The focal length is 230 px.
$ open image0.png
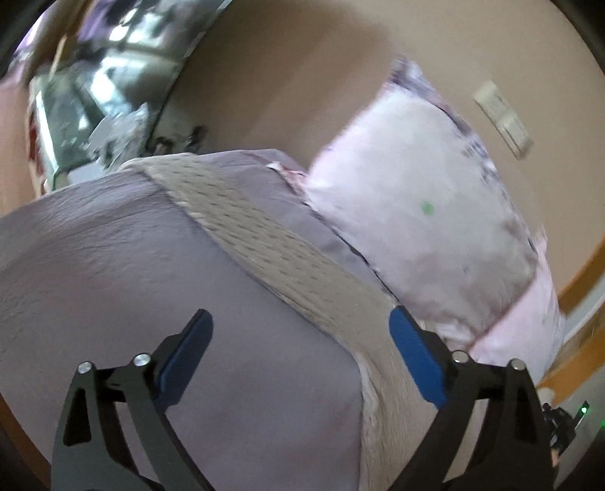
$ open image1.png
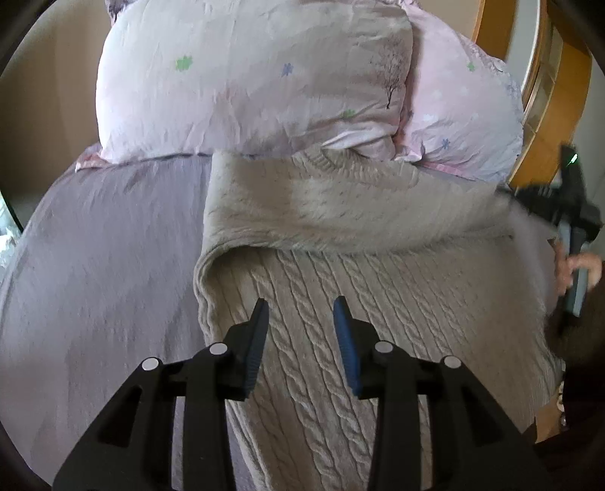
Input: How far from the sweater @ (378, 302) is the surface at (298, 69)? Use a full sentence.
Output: The 3D distance between the surface at (298, 69) and the sweater @ (378, 302) comes to 30.1 cm.
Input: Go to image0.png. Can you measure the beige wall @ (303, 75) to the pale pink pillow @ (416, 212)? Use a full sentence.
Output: The beige wall @ (303, 75) and the pale pink pillow @ (416, 212) are 40.8 cm apart.
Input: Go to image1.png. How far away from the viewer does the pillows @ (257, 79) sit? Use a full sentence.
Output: The pillows @ (257, 79) sits 24.4 cm from the camera.
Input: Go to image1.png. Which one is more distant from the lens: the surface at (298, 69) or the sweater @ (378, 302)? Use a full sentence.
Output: Measured from the camera, the farther of the surface at (298, 69) and the sweater @ (378, 302) is the surface at (298, 69).
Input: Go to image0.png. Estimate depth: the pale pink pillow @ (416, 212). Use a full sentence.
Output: The pale pink pillow @ (416, 212) lies at roughly 33.4 cm from the camera.
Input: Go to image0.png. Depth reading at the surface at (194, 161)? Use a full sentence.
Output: From the lens, the surface at (194, 161) is about 26.4 cm away.
